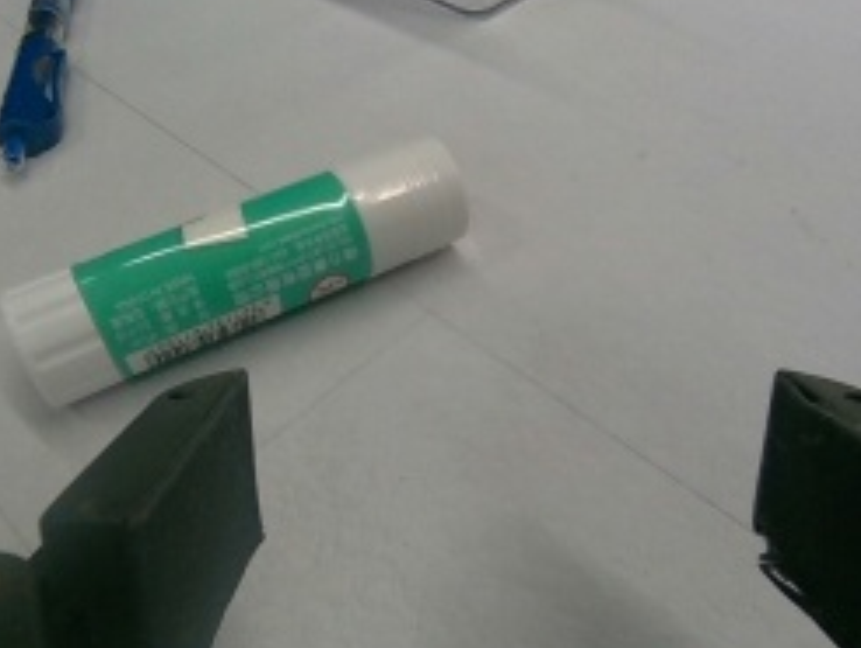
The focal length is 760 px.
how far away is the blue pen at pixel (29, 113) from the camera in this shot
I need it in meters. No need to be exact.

0.21 meters

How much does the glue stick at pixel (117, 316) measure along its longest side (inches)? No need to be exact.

4 inches

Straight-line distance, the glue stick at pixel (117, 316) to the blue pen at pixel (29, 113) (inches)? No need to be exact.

4 inches

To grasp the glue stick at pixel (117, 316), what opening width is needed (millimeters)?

25 millimeters

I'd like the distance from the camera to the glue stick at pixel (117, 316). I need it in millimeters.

146 millimeters

